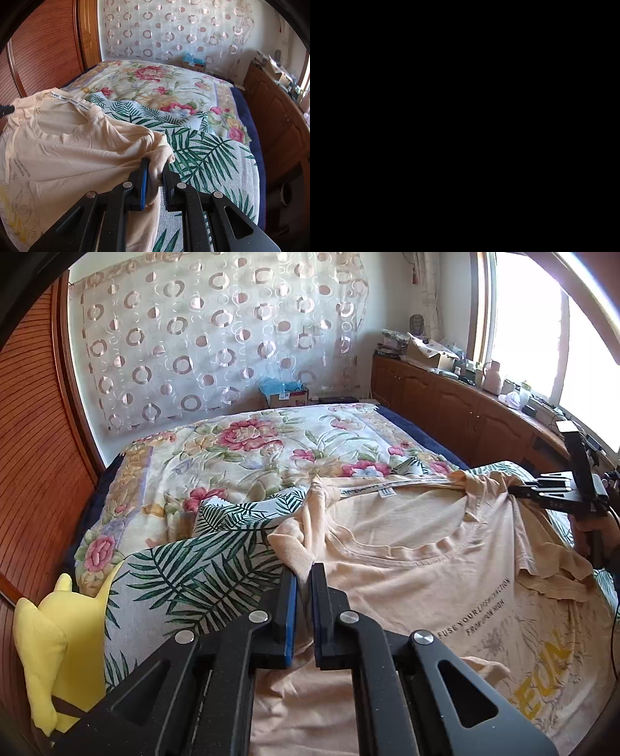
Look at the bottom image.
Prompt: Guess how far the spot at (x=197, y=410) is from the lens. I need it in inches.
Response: Around 59.8 in

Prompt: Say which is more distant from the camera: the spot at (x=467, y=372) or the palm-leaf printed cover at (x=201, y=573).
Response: The spot at (x=467, y=372)

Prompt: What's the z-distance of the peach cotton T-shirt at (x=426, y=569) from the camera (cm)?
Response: Around 17.4 cm

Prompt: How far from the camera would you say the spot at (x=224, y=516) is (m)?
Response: Around 0.480 m

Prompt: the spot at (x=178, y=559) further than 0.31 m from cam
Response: No

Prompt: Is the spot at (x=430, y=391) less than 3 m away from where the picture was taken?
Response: Yes

